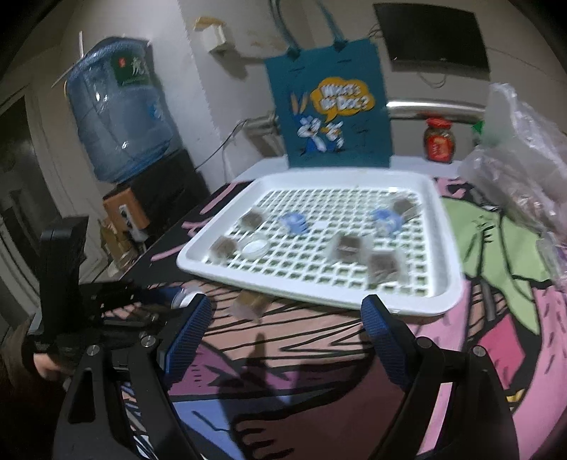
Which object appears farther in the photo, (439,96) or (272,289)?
(439,96)

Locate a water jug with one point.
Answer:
(117, 110)

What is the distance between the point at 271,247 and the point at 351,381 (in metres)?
0.181

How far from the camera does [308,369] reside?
5.95 inches

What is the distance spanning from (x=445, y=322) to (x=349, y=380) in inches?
3.87

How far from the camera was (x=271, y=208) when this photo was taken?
355 mm

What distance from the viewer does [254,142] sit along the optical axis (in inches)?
26.65

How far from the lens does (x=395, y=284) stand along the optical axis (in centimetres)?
18.1

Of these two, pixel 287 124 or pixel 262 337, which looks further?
pixel 287 124

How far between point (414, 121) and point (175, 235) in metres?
0.633

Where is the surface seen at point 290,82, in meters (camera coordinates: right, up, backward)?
(0.013, 0.357, -0.410)

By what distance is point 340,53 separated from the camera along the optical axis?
1.073ft

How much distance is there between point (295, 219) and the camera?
0.278 m

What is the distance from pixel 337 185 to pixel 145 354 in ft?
1.170

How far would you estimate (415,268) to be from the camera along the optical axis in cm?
18.9

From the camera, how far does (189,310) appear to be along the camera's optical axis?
0.096m

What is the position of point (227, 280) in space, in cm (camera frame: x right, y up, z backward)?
(-5.7, -4.2, -20.7)

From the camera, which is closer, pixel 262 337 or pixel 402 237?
pixel 262 337
